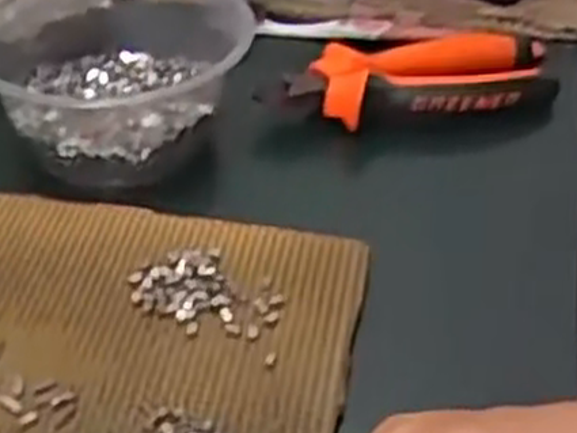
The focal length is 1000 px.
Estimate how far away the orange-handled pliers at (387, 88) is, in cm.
51.5
